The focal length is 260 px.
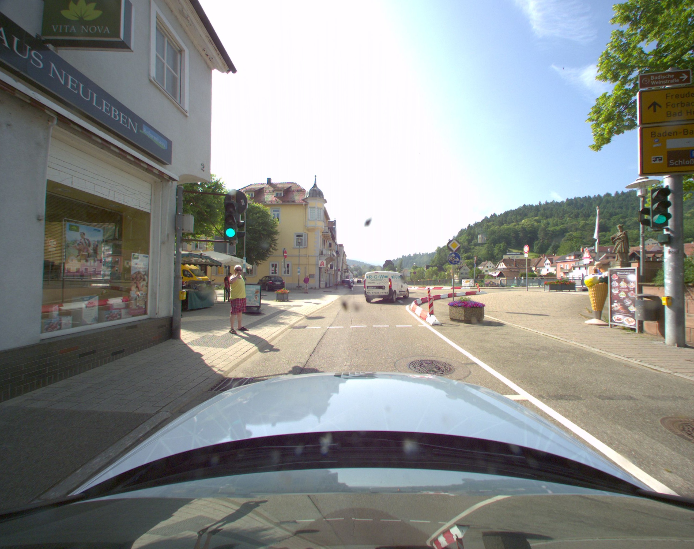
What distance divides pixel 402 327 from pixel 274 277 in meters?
21.2

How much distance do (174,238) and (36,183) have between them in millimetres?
2656

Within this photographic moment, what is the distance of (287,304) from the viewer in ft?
46.1

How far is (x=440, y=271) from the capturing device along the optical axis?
8.82 meters

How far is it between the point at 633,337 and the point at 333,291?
23.4 metres

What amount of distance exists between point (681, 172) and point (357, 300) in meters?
13.4

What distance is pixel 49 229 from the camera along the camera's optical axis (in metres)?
3.52

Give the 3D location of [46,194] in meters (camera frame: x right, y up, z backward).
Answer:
(-4.03, 1.02, -3.42)

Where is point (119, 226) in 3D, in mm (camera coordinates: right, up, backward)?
(-5602, 1104, -6258)

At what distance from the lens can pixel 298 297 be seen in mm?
20106

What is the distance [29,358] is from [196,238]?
335cm

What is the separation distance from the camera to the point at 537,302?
12377mm

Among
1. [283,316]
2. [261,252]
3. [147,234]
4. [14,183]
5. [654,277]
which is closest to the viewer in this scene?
[14,183]

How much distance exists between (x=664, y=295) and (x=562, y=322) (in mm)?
2710

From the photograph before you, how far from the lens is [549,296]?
1388 cm

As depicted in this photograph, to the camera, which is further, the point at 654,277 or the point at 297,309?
the point at 297,309

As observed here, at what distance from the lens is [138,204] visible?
16.9 feet

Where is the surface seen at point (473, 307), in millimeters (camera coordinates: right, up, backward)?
(3987, -1102, -8484)

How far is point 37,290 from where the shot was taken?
11.1 ft

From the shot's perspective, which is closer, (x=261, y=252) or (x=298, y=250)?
(x=261, y=252)

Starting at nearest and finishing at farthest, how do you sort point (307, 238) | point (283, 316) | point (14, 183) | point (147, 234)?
1. point (14, 183)
2. point (147, 234)
3. point (283, 316)
4. point (307, 238)

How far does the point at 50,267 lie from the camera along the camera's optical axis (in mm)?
3568
